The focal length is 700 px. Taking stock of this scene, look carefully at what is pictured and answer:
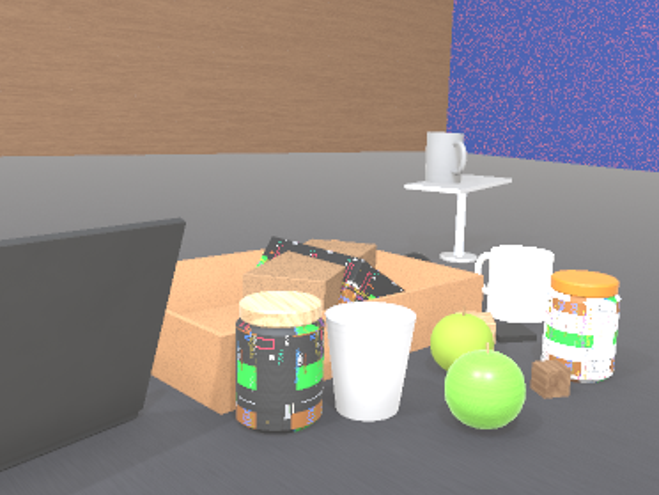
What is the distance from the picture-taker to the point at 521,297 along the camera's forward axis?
955 mm

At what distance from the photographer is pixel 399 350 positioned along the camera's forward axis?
2.114 ft

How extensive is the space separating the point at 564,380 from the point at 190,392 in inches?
14.82

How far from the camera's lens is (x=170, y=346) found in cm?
73.1

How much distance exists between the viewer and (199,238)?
1.515 metres

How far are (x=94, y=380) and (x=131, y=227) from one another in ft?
0.453

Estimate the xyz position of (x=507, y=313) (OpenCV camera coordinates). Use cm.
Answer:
(24.9, 9.3, 96.6)

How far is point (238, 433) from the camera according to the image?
0.635m

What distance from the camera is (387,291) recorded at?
2.838 ft

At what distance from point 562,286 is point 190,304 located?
19.61 inches

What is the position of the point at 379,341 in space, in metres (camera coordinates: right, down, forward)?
(0.046, 0.084, 0.632)

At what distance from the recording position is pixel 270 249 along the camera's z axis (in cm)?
94.8

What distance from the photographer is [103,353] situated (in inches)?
23.46
